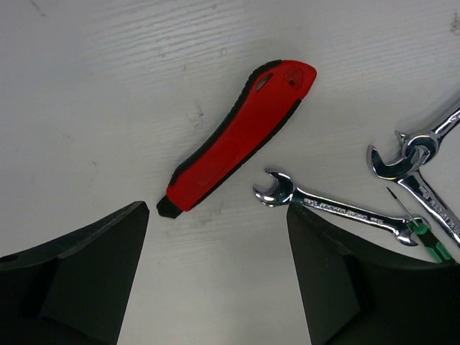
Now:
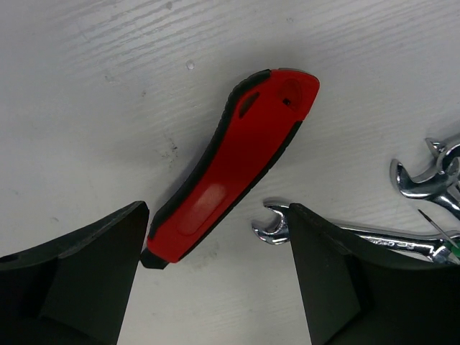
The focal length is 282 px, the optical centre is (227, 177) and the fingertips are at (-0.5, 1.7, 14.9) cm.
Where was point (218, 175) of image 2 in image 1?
[233, 135]
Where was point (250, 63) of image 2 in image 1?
[267, 54]
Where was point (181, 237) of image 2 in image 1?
[196, 186]
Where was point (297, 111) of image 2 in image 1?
[299, 91]
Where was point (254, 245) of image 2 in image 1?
[254, 207]
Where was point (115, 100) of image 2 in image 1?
[162, 70]
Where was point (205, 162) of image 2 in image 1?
[225, 124]
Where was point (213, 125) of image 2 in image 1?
[234, 99]
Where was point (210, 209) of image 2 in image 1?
[223, 163]
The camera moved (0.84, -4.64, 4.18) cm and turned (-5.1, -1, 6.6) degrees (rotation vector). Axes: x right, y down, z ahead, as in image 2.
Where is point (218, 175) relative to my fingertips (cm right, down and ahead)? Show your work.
In image 1: (233, 135)
Lens distortion: small
With the camera's turn undone = (233, 135) rotated by (5.1, 1, -6.6) degrees = (232, 108)
Parallax in y = 108 − 175 = -67 px
Pixels from centre = 108 − 177 = -69 px
Depth = (focal length × move down − pixels from centre × move ahead) / parallax = (282 × (-4.64) − (-69) × 4.18) / (-67) = (-1308.48 − (-288.42)) / (-67) = -1020.06 / (-67) = 15.2 cm
Right of the camera = (x − centre x) × depth / focal length = (218 − 227) × 15.2 / 282 = -0.5 cm
Down from the camera = (y − centre y) × depth / focal length = (175 − 177) × 15.2 / 282 = -0.1 cm
Offset = (right, down, depth) − fingertips = (-0.5, -0.1, 15.2) − (-0.5, 1.7, 14.9) = (0.0, -1.8, 0.3) cm
Would closing now pinch that exact spot? no
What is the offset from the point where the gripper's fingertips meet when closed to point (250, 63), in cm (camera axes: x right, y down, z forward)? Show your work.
In image 1: (267, 54)
Lens distortion: small
With the camera's turn undone = (267, 54) rotated by (5.1, 1, -6.6) degrees = (257, 18)
Parallax in y = 18 − 63 = -45 px
Pixels from centre = 18 − 177 = -159 px
Depth = (focal length × move down − pixels from centre × move ahead) / parallax = (282 × (-4.64) − (-159) × 4.18) / (-45) = (-1308.48 − (-664.62)) / (-45) = -643.86 / (-45) = 14.3 cm
Right of the camera = (x − centre x) × depth / focal length = (250 − 227) × 14.3 / 282 = 1.2 cm
Down from the camera = (y − centre y) × depth / focal length = (63 − 177) × 14.3 / 282 = -5.8 cm
Offset = (right, down, depth) − fingertips = (1.2, -5.8, 14.3) − (-0.5, 1.7, 14.9) = (1.7, -7.5, -0.6) cm
Would closing now pinch that exact spot? no
